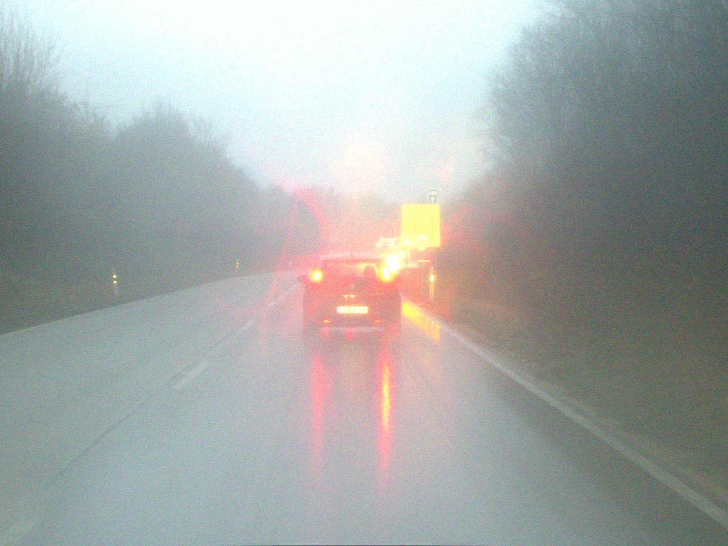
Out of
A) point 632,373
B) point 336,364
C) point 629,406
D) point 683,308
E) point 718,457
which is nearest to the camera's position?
point 718,457

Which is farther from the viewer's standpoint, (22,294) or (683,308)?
(22,294)

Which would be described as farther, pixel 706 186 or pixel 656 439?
pixel 706 186

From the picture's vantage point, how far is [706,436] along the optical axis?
13.0 m

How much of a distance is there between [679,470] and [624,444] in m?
1.22

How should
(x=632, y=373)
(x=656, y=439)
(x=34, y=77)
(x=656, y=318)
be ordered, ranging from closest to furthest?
(x=656, y=439) → (x=632, y=373) → (x=656, y=318) → (x=34, y=77)

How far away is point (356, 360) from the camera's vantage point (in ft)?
82.8

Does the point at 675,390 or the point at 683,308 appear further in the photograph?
the point at 683,308

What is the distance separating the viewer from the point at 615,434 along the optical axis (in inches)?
506

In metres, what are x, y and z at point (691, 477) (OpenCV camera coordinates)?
(2.23, 1.39, 10.65)

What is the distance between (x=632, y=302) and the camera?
1503 inches

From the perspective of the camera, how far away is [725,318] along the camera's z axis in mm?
28307

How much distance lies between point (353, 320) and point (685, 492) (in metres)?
15.5

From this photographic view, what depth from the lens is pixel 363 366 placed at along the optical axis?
994 inches

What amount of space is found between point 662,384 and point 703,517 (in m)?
6.93

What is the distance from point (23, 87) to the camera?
5516cm

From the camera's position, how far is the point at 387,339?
25.3 meters

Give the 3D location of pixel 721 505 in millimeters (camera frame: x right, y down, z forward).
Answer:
(2235, 1443, 9766)

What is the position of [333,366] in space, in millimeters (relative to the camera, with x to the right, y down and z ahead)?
(-500, 1506, 25212)

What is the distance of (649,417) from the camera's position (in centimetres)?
1392

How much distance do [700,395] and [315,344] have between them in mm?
10597

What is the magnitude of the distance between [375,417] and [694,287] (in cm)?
984

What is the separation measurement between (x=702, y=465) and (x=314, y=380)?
14343 mm
